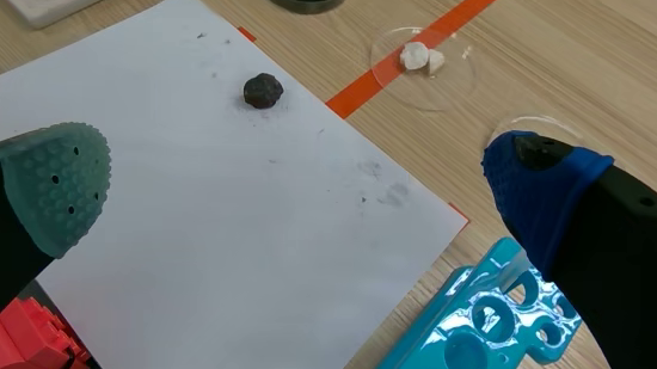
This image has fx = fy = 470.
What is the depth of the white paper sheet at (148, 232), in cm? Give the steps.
Real span ≈ 21.6 cm
Edges: (71, 323), (285, 73)
Apparent span = √((285 − 71)² + (323 − 73)²) = 329 px
Depth = focal length × real span ÷ apparent span = 470 × 21.6 ÷ 329 = 30.9 cm
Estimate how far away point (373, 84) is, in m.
0.375
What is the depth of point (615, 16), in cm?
47.3
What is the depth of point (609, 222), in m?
0.079
